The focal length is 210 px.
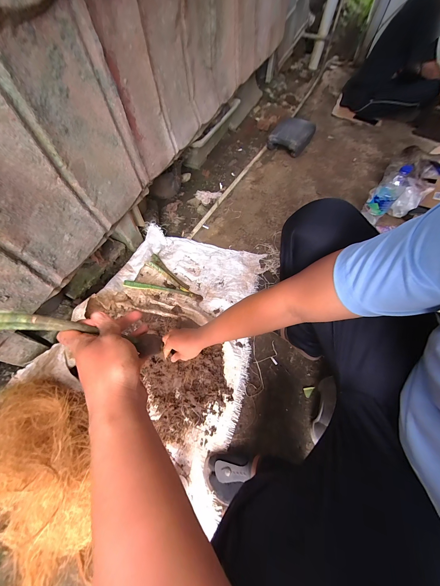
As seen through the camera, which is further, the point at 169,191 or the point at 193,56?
the point at 169,191

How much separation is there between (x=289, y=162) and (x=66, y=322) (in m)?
1.320

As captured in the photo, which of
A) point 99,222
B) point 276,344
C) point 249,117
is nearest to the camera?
point 99,222

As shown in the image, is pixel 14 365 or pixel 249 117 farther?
pixel 249 117

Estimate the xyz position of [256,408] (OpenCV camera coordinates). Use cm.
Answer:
(10.9, 34.8, 64.2)

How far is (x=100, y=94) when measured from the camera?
48.9cm

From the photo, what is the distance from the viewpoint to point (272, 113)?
1403 mm

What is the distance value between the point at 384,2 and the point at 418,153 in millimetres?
836

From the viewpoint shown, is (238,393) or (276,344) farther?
(276,344)

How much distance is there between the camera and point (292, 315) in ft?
1.232

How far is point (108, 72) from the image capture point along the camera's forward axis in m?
0.489

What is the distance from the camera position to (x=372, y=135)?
131.6cm

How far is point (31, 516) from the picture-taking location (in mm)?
443

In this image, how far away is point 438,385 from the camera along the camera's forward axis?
24.9cm

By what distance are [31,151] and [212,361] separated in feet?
2.163

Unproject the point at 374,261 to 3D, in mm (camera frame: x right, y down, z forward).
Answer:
(187, -38, 258)

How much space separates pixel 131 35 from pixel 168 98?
0.191 m

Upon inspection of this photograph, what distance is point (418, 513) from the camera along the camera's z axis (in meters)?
0.252

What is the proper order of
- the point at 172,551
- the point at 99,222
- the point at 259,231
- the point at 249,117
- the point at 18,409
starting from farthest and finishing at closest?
the point at 249,117 → the point at 259,231 → the point at 99,222 → the point at 18,409 → the point at 172,551

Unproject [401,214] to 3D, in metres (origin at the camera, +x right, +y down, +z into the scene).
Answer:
(0.826, -0.355, 0.969)

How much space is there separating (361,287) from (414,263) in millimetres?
59

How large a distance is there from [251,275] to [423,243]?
0.646 metres

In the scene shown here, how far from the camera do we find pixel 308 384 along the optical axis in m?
0.675
